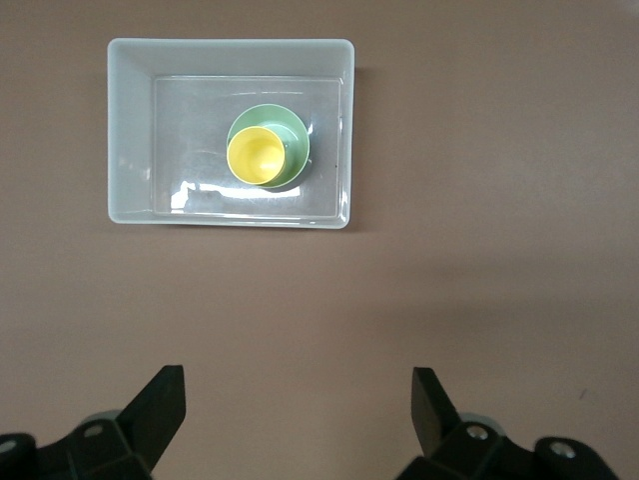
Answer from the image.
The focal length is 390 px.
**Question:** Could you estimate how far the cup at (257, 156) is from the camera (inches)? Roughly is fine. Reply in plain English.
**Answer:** Relative to the camera, the cup at (257, 156) sits at a depth of 21 in.

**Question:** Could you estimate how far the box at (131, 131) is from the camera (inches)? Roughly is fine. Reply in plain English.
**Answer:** Relative to the camera, the box at (131, 131) sits at a depth of 22 in.

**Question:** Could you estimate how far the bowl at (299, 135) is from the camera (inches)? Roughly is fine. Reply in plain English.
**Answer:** Relative to the camera, the bowl at (299, 135) sits at a depth of 23 in.

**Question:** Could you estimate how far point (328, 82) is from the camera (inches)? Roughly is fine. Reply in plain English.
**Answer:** Relative to the camera, point (328, 82) sits at a depth of 23 in.

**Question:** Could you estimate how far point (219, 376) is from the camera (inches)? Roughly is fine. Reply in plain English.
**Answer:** Relative to the camera, point (219, 376) sits at a depth of 24 in.

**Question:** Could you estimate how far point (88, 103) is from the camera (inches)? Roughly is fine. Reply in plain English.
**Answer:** Relative to the camera, point (88, 103) sits at a depth of 24 in.

